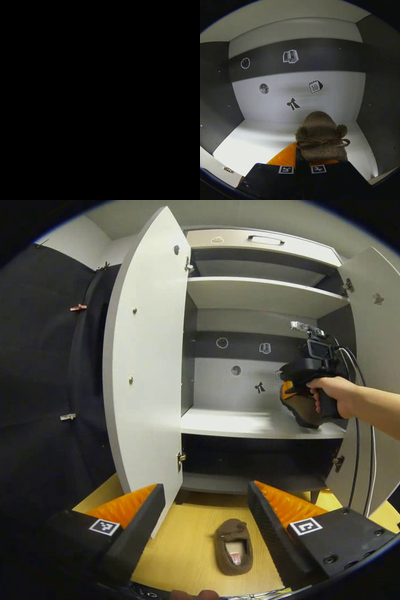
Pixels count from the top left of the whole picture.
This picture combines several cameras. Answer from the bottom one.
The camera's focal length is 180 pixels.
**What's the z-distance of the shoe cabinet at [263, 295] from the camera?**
around 0.428 m

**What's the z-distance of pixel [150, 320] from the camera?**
around 0.235 m

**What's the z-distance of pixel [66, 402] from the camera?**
around 0.762 m

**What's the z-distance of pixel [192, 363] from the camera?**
around 0.618 m

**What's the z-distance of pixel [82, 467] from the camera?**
around 0.834 m

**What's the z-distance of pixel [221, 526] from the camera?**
around 0.394 m

